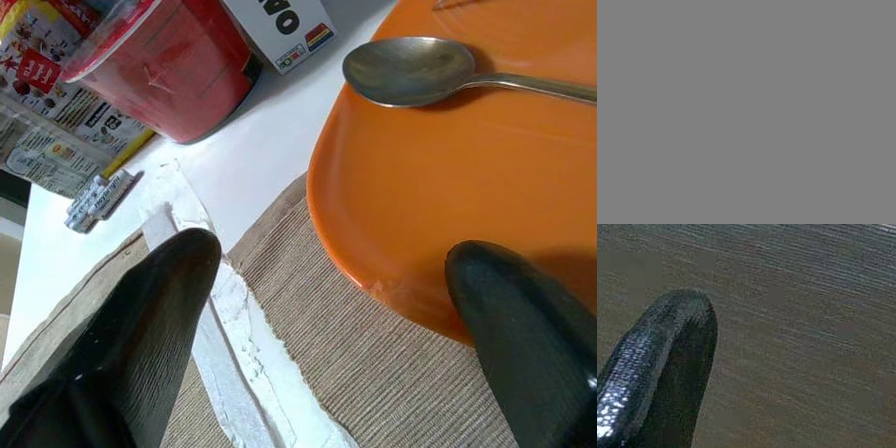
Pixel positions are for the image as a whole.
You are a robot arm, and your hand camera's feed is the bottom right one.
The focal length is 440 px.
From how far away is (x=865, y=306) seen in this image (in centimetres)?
17.3

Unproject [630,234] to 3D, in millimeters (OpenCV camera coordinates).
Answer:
(-47, -42, 182)

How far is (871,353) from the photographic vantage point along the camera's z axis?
7.33 inches

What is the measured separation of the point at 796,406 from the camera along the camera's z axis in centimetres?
22.0

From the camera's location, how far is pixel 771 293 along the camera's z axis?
18.1cm

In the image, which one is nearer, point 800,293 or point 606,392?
point 606,392

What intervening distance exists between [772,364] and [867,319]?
5.1 centimetres

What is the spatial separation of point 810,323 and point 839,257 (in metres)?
0.033

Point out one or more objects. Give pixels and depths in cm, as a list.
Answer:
- hanging cloth (763,265): 17.4 cm

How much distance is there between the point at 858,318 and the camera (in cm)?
17.7

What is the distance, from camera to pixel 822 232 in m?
0.159

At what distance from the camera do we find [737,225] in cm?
16.6

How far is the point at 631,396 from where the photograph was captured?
6.5 cm

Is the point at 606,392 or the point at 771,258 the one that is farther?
the point at 771,258

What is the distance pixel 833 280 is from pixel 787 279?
18mm

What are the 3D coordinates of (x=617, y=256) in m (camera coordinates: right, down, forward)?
(-0.055, -0.034, 0.191)

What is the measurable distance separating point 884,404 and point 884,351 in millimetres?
32
